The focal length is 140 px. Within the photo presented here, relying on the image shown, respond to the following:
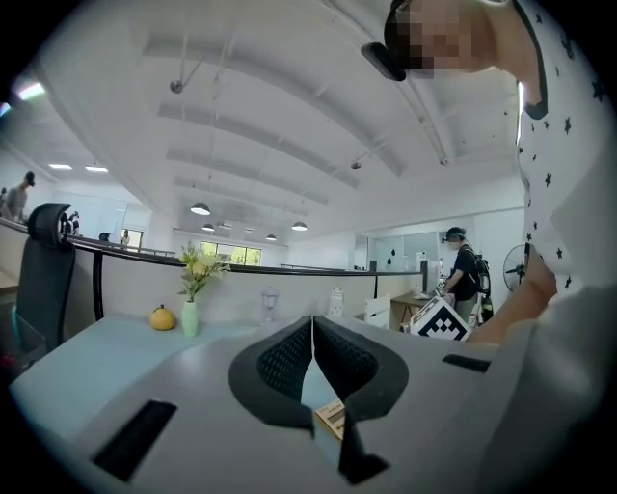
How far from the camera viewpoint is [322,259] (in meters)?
5.27

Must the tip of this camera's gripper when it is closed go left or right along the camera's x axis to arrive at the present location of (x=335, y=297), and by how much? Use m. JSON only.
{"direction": "right", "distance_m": 0.130}

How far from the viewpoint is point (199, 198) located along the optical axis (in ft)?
14.87

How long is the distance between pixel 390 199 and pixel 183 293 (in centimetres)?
439.5

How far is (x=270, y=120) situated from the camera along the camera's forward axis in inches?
90.17

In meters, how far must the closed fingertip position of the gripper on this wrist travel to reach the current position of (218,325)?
0.62

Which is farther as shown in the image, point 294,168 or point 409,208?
point 294,168

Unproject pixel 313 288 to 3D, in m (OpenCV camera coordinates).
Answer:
(0.023, 0.254, 0.842)

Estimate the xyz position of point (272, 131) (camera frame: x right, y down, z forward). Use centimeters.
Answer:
(-80.5, -243.4, 260.0)

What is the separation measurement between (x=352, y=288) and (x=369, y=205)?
3.76 m

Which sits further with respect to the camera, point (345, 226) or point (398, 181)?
point (345, 226)

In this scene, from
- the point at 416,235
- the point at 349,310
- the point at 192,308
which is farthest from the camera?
the point at 416,235

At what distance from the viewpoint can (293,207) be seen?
5803mm

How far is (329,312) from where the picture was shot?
764mm

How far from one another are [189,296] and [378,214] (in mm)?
4335

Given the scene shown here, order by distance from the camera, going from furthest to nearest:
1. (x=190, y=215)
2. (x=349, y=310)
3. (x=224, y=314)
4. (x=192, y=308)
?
(x=190, y=215) > (x=349, y=310) > (x=224, y=314) > (x=192, y=308)

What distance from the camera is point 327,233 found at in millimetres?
5419

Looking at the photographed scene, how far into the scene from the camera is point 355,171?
3.70 m

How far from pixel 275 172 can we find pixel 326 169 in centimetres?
150.4

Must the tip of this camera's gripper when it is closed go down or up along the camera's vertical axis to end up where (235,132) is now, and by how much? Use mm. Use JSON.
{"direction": "up", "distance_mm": 2370}

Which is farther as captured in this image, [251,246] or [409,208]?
[251,246]

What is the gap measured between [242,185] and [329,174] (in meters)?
2.80

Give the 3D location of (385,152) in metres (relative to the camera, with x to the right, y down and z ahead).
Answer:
(1.714, -2.111, 2.780)

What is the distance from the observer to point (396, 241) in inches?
187.69

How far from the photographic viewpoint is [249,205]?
5.39m

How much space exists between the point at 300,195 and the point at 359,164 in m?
2.71

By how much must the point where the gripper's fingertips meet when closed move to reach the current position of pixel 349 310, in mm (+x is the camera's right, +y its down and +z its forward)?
(283, 427, 892)
